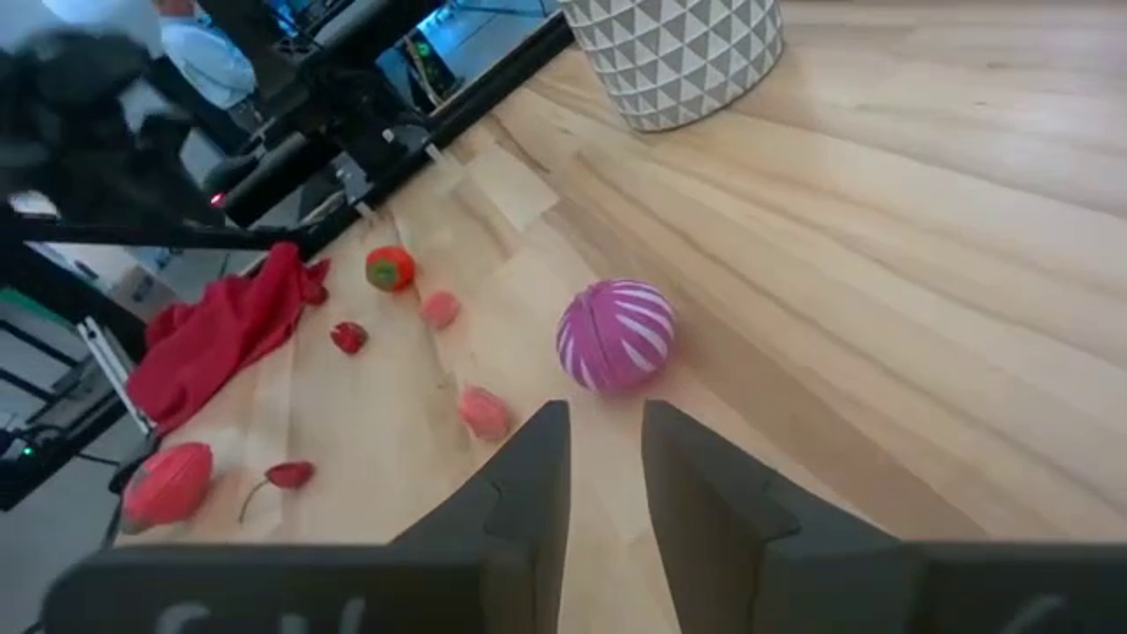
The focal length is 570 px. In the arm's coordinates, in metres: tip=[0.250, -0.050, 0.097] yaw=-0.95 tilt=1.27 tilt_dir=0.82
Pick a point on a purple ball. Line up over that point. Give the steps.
Purple ball: at (615, 335)
Going straight down, the gripper lands at: (801, 615)
Offset right in the picture ≈ -0.034 m
Offset up in the picture ≈ 0.111 m
Picture right, in the arm's axes = (cos(yaw), sin(yaw)) = (cos(-0.95), sin(-0.95)) = (0.582, -0.813)
Picture up, in the arm's axes = (-sin(yaw), cos(yaw)) = (0.813, 0.582)
Move = offset right × picture right + offset up × picture up = -0.034 × (0.582, -0.813) + 0.111 × (0.813, 0.582) = (0.070, 0.092) m
Goal = tip + move = (0.250, -0.050) + (0.070, 0.092) = (0.320, 0.042) m
Length of the move = √(0.070² + 0.092²) = 0.116 m
Lined up before the move (within 0.02 m)? 0.116 ≥ 0.02, so no
